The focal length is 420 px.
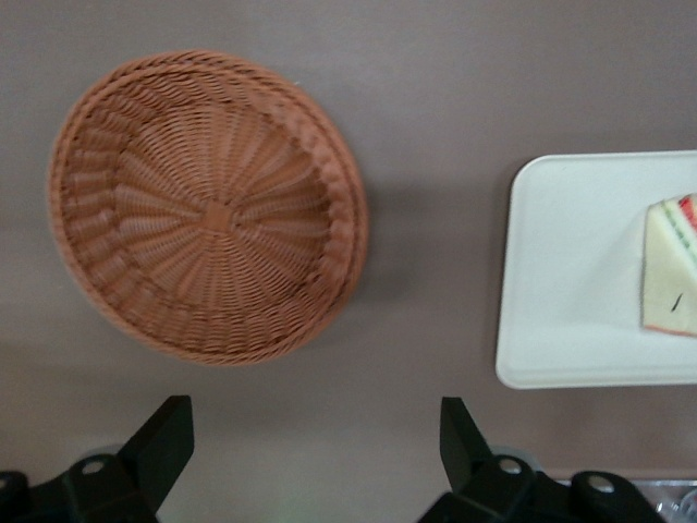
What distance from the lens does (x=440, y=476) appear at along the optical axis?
0.554 metres

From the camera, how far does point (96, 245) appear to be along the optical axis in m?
0.417

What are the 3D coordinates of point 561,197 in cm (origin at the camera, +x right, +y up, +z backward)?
(21.4, 7.1, -42.9)

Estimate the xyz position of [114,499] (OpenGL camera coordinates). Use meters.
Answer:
(-0.050, -0.049, -0.088)

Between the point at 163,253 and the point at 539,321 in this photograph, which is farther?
the point at 539,321

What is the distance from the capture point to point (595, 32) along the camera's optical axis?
0.381 meters

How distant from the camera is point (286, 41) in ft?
1.265

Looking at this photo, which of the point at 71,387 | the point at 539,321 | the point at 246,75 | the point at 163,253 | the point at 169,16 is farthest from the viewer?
the point at 71,387

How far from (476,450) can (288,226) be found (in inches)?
13.45

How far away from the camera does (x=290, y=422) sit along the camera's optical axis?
52.8 centimetres

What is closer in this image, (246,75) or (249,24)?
(246,75)

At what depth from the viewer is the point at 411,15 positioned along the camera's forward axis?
378 mm

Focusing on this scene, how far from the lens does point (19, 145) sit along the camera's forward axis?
41.9 cm

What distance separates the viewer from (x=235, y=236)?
43.3 centimetres

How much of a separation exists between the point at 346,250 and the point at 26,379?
0.433m

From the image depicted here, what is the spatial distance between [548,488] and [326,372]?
16.29 inches

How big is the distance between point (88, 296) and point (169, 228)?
0.101 meters

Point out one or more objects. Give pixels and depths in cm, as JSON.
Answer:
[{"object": "basket", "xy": [208, 208], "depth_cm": 42.3}, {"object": "sandwich", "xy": [670, 267], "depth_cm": 42.0}, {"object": "tray", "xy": [566, 274], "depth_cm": 45.7}]
